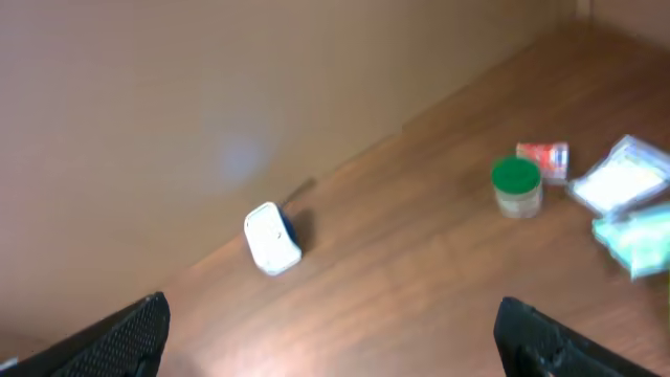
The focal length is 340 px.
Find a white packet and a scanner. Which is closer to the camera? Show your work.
White packet: pixel (620, 179), depth ≈ 48.2 cm
Scanner: pixel (274, 240), depth ≈ 71.6 cm
Comparison: 48.2 < 71.6
Closer to the camera: white packet
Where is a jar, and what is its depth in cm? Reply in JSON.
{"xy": [514, 187], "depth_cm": 49.7}
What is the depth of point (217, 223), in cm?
83.5
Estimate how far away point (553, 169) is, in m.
0.548
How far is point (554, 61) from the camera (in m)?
0.686
